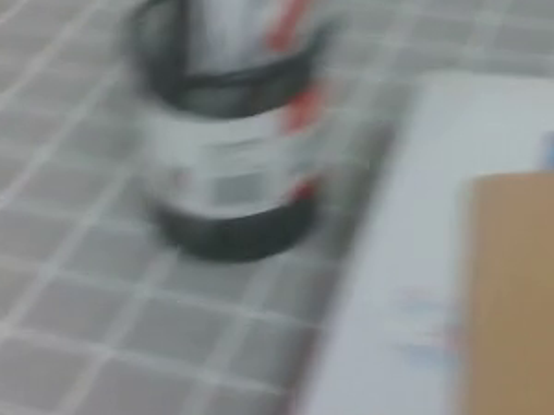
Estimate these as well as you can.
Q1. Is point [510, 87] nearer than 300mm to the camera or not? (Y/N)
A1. N.

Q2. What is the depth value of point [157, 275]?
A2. 504mm.

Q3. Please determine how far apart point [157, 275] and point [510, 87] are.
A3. 180mm.

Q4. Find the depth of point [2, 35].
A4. 689mm.

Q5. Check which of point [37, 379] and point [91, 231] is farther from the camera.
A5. Point [91, 231].

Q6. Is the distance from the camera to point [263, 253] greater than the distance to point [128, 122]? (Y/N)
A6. N.

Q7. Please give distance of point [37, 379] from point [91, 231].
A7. 97mm.

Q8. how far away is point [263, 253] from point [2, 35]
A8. 277mm.

